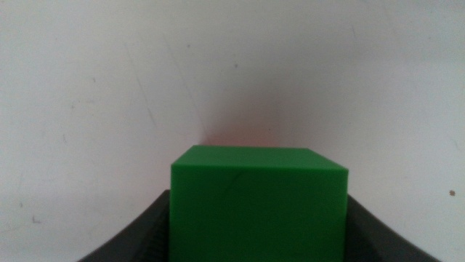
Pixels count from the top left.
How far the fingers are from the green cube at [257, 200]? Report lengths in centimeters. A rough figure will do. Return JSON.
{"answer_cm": 2}
